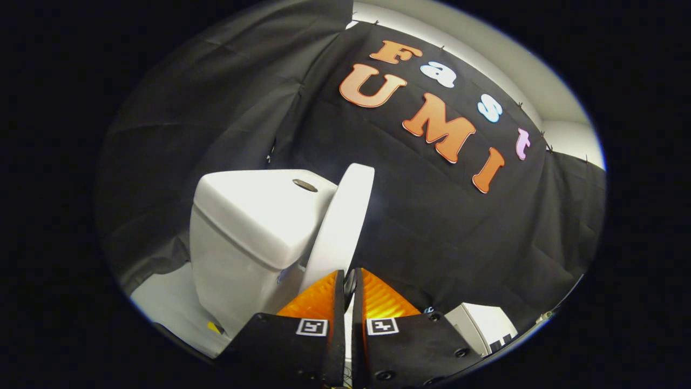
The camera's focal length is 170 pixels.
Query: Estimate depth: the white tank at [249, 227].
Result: about 12.9 centimeters
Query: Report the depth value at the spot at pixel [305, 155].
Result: about 117.2 centimeters
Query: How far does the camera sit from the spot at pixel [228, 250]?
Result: about 13.3 centimeters
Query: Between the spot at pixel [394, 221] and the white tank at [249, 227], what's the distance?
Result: about 105.9 centimeters
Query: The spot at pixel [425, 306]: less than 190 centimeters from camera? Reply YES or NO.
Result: YES
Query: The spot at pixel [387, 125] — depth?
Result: about 100.1 centimeters
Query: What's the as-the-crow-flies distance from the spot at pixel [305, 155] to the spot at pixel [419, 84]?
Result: about 101.9 centimeters
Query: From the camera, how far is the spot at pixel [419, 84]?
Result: about 87.8 centimeters
